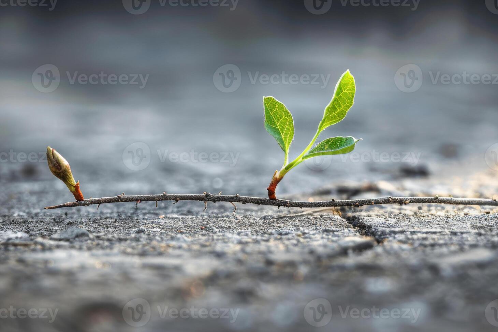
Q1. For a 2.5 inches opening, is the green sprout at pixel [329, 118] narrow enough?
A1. Yes

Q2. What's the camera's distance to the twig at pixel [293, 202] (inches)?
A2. About 7.1 inches from the camera.

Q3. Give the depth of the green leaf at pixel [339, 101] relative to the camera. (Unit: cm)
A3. That's 17.6 centimeters.

